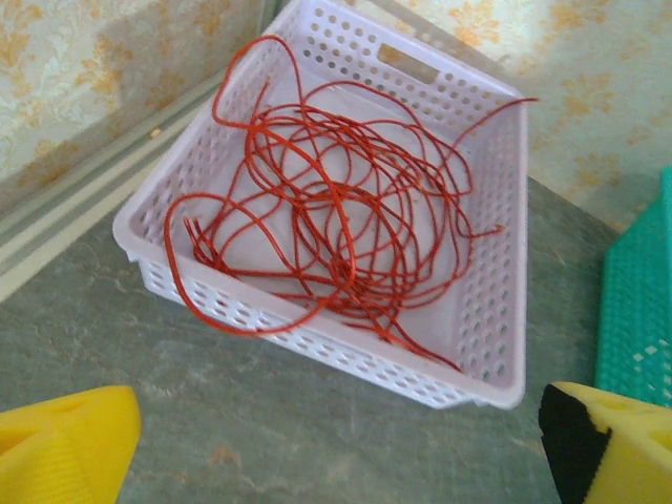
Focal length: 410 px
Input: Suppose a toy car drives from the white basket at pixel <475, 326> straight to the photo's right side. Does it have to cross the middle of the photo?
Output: No
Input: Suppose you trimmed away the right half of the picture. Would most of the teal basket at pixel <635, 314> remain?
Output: No
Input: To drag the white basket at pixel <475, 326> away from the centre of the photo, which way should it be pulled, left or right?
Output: Right
